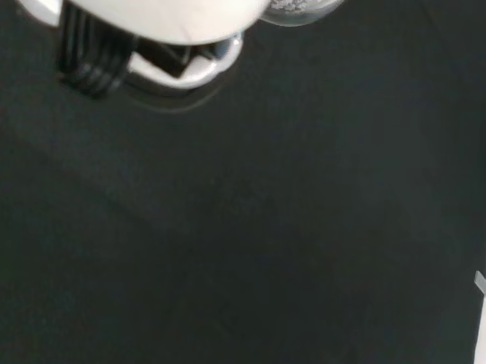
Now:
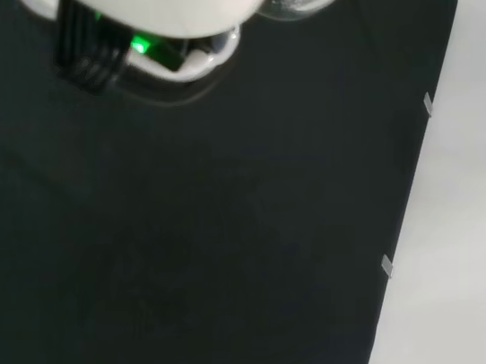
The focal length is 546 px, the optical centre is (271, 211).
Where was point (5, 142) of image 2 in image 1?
[76, 169]
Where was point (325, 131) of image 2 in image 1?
[399, 142]
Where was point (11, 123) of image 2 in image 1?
[80, 151]
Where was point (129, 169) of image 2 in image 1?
[198, 190]
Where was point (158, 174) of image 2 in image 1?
[227, 194]
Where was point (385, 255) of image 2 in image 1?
[478, 272]
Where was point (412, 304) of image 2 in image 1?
out of view
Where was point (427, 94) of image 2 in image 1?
out of view
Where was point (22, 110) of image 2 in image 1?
[91, 138]
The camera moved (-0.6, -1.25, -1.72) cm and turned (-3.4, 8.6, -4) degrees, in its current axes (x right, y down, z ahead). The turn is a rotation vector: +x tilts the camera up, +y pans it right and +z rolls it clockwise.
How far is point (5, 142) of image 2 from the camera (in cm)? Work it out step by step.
Same point in image 1: (76, 169)
Lens distortion: small
With the camera's turn undone = (76, 169) rotated by (3.4, -8.6, 4) degrees = (-19, 115)
Shift in y = 115 - 142 = -27 px
Pixels from centre = 115 - 211 = -96 px
Depth = (focal length * move down - pixels from centre * move ahead) / shift = (546 * (-1.25) - (-96) * (-1.72)) / (-27) = (-682.5 - 165.12) / (-27) = -847.62 / (-27) = 31.4 cm
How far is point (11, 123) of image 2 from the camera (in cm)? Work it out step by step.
Same point in image 1: (80, 151)
Lens distortion: small
With the camera's turn undone = (80, 151) rotated by (3.4, -8.6, 4) degrees = (-14, 95)
Shift in y = 95 - 123 = -28 px
Pixels from centre = 95 - 211 = -116 px
Depth = (focal length * move down - pixels from centre * move ahead) / shift = (546 * (-1.25) - (-116) * (-1.72)) / (-28) = (-682.5 - 199.52) / (-28) = -882.02 / (-28) = 31.5 cm
